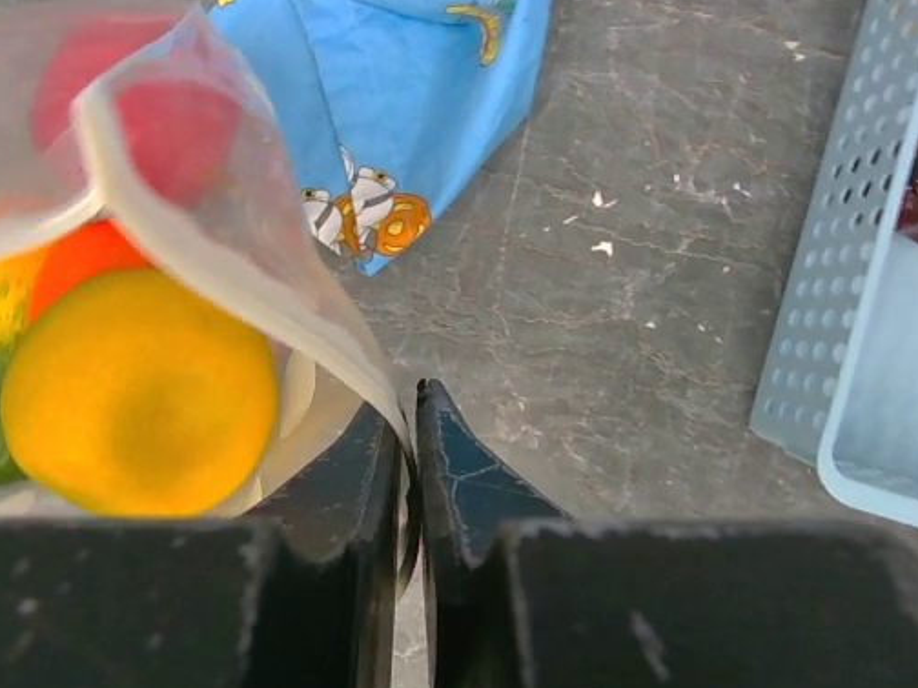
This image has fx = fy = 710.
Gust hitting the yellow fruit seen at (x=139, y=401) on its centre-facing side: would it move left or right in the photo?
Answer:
left
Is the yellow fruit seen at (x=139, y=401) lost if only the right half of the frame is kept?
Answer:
yes
